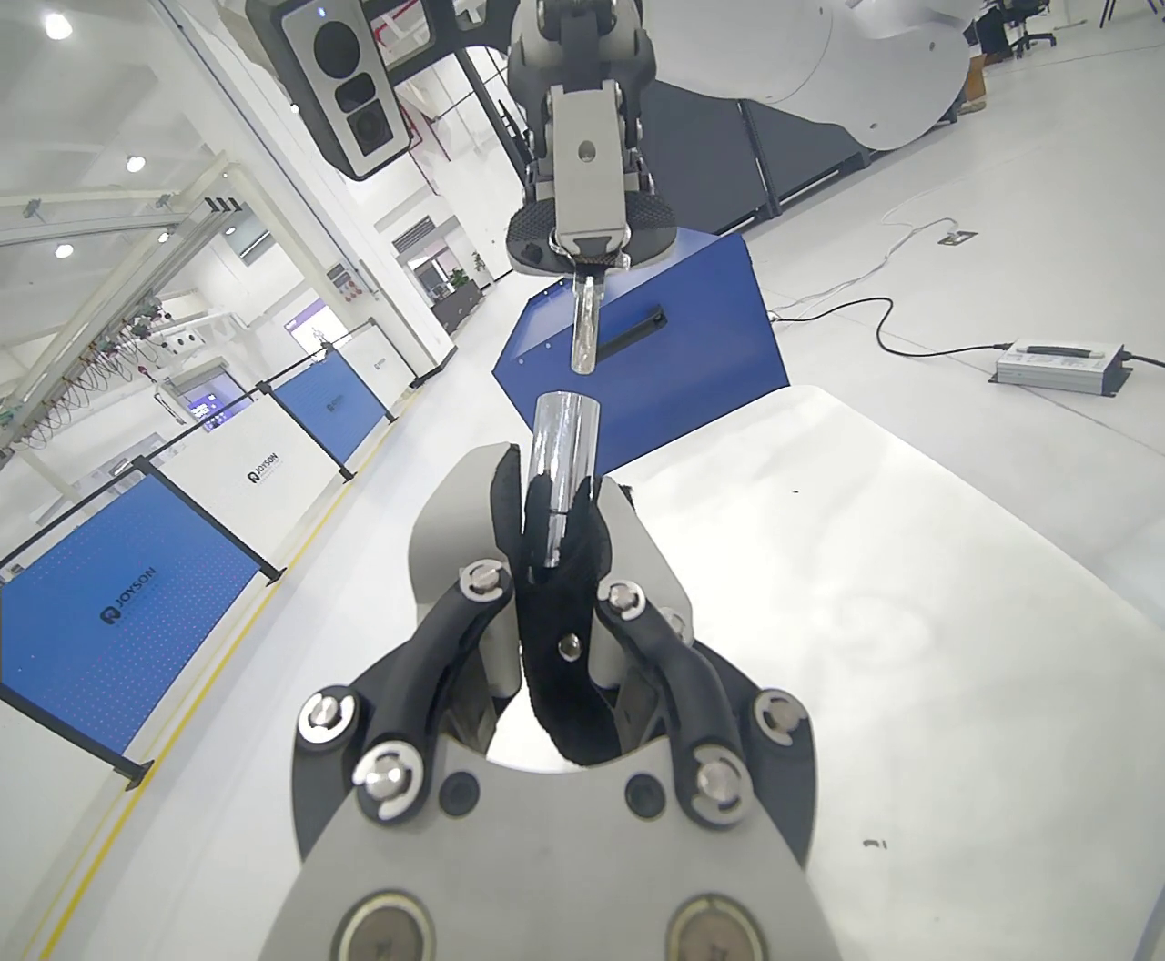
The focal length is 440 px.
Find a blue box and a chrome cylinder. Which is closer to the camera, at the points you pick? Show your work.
Blue box: pixel (690, 365), depth ≈ 65.5 cm
Chrome cylinder: pixel (560, 447), depth ≈ 12.4 cm
Depths: 12.4 < 65.5
Answer: chrome cylinder
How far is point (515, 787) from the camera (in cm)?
5.8
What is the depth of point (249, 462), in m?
3.422
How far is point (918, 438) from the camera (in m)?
1.187
